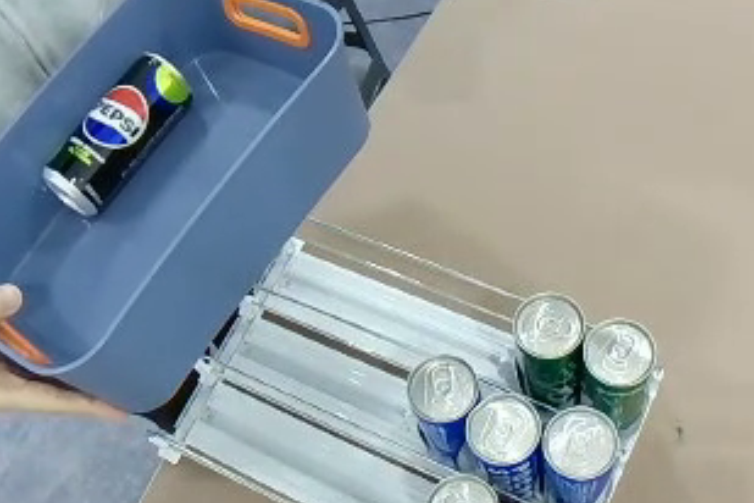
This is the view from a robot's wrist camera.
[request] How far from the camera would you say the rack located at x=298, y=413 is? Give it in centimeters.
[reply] About 76.5 cm from the camera.
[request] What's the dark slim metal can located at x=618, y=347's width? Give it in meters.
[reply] 0.048 m or so.
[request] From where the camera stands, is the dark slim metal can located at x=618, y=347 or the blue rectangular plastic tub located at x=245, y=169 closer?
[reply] The blue rectangular plastic tub is closer.
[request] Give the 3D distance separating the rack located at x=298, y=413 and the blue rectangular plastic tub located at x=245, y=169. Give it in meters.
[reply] I get 0.315 m.
